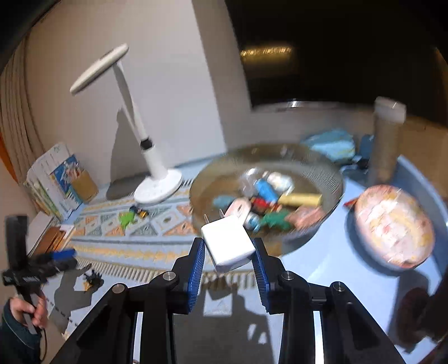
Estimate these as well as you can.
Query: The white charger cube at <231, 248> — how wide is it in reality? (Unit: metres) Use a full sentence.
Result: The real-world width of the white charger cube at <231, 248> is close to 0.028 metres.
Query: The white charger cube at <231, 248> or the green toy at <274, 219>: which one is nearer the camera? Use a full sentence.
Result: For the white charger cube at <231, 248> versus the green toy at <274, 219>, closer to the camera is the white charger cube.
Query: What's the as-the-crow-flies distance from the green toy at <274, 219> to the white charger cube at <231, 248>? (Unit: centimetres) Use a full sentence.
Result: Going straight from the green toy at <274, 219> to the white charger cube at <231, 248> covers 16.8 centimetres.
